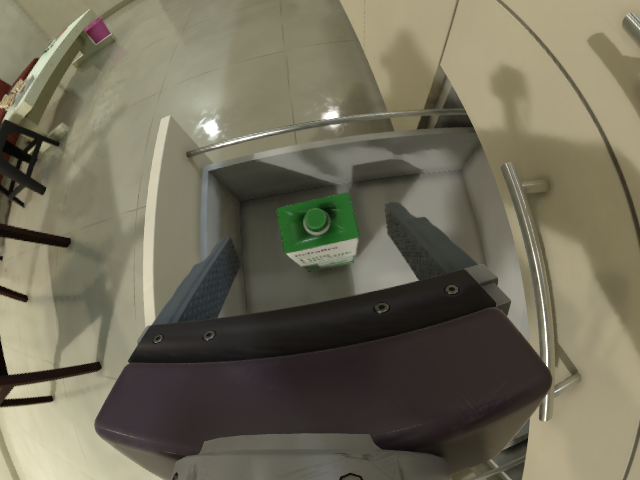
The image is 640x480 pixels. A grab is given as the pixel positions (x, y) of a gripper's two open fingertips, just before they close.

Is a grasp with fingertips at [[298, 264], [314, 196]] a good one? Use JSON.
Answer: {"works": true}

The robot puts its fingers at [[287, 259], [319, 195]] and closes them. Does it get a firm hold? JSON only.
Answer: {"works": true}

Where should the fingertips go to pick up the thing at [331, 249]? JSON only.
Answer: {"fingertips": [[312, 196], [325, 258]]}

